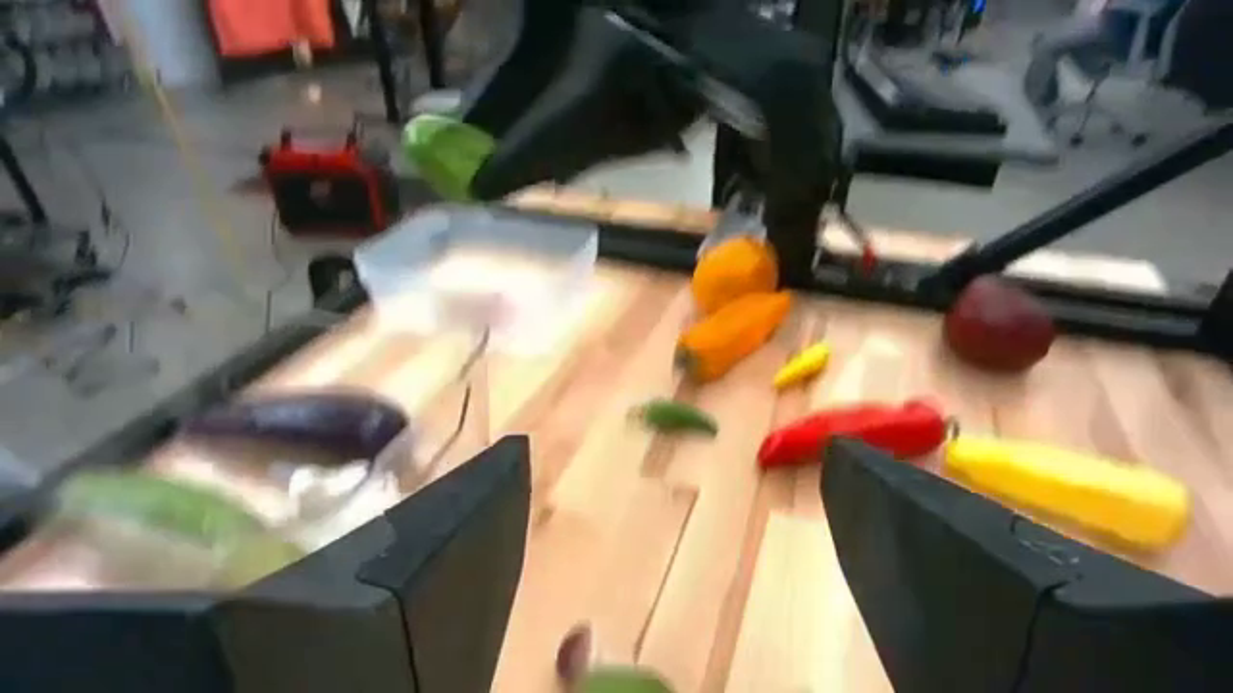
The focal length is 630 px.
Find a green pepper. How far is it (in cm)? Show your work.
Location: (675, 416)
Edges: (630, 413), (713, 419)
Size in the image = sqrt((713 - 630)^2 + (419 - 413)^2) = 83 px
True size ≈ 6.0 cm
Distance = focal length * true size / size in the image = 630 * 6.0 / 83 = 45.5 cm
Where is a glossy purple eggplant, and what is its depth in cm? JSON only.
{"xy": [343, 424], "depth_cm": 39.4}
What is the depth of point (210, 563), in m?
0.31
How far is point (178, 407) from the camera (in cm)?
44.0
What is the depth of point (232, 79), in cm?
473.1
